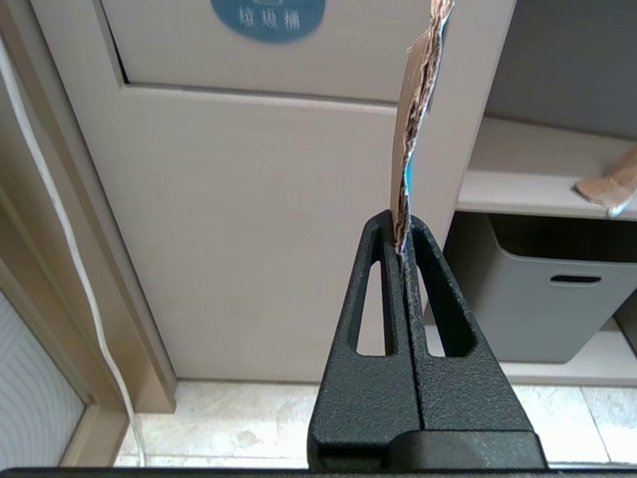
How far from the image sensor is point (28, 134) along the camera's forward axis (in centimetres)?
38.4

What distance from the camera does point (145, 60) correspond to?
421 millimetres

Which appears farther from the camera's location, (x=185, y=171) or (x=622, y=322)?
(x=622, y=322)

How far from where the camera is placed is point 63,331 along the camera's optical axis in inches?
22.76

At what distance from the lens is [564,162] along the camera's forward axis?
590mm

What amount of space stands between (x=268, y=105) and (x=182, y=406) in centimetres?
59.7

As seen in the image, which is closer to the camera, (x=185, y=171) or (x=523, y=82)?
(x=185, y=171)

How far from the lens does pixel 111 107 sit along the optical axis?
43.9 centimetres

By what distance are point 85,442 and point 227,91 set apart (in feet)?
1.801

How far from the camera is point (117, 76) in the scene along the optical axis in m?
0.420

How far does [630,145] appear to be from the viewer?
630mm

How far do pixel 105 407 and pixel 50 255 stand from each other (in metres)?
0.305

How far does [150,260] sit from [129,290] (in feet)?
0.165

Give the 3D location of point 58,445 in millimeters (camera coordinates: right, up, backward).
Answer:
(-352, -281, -618)

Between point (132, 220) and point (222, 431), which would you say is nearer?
point (132, 220)

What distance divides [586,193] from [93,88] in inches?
22.36

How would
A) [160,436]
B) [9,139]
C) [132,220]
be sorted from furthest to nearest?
[160,436] → [132,220] → [9,139]

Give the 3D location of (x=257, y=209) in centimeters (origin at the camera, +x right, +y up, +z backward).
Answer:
(-7.1, 3.5, -52.2)

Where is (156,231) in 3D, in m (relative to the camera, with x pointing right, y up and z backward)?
(-0.197, 0.010, -0.552)

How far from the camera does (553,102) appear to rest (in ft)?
2.059

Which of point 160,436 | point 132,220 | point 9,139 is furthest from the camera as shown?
point 160,436

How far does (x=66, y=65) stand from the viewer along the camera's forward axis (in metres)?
0.411

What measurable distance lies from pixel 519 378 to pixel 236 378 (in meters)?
0.535
